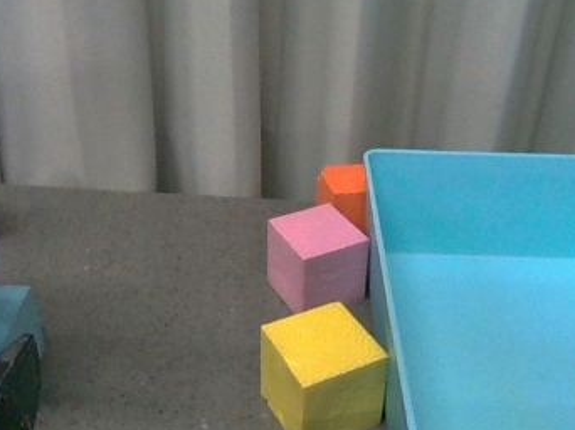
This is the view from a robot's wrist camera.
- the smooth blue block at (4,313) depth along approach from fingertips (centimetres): 26.3
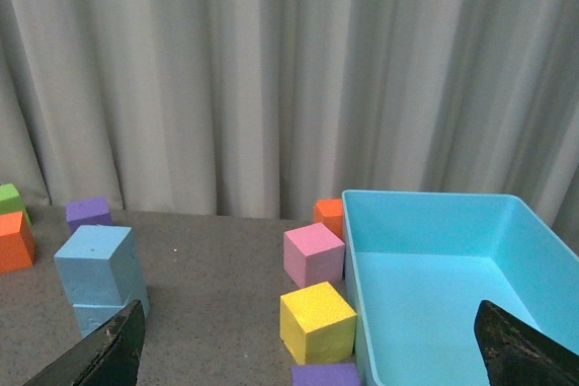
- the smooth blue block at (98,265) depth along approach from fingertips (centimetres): 24.0
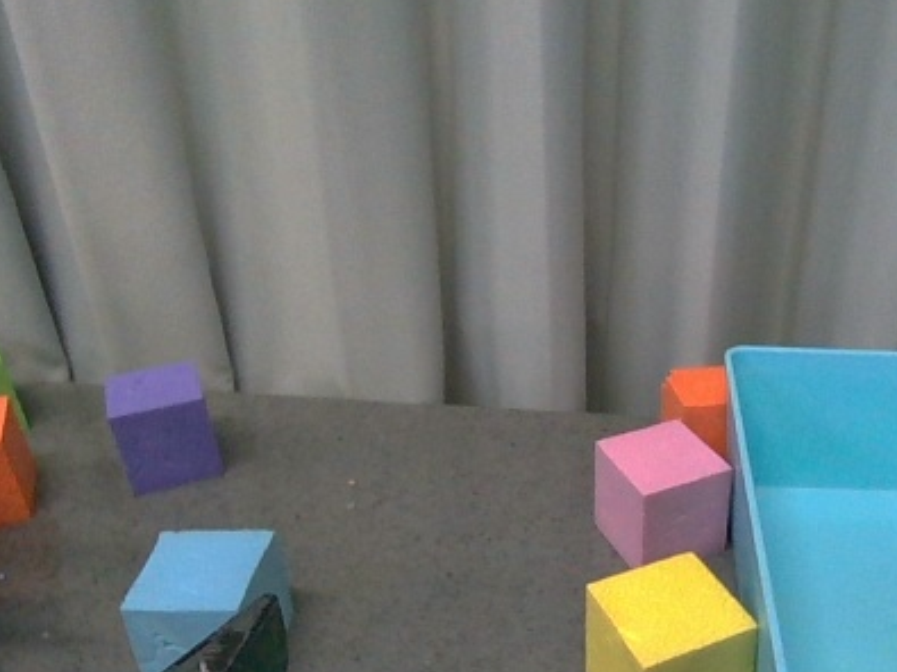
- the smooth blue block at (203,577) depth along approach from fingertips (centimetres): 26.1
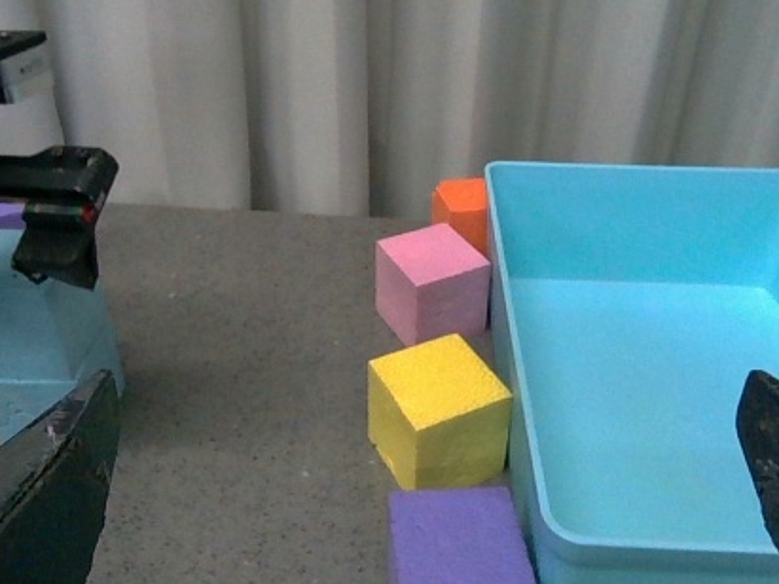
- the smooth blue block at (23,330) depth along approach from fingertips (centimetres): 23.6
